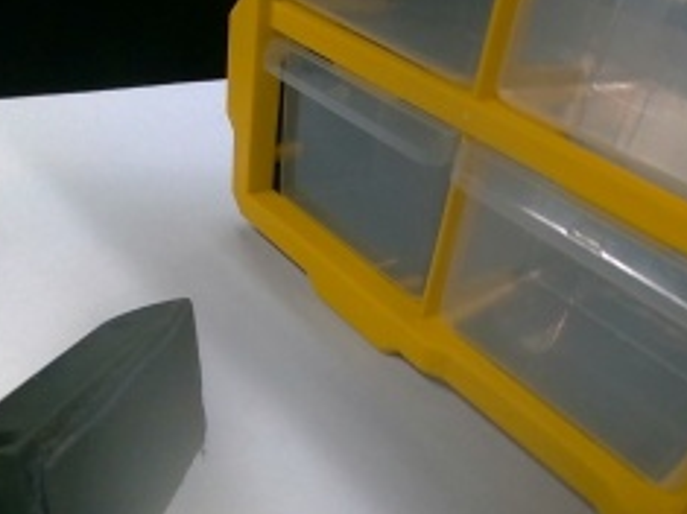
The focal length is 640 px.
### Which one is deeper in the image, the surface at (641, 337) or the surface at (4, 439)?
the surface at (641, 337)

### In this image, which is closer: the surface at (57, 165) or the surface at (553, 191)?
the surface at (553, 191)

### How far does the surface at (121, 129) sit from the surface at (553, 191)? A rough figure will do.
around 32 centimetres

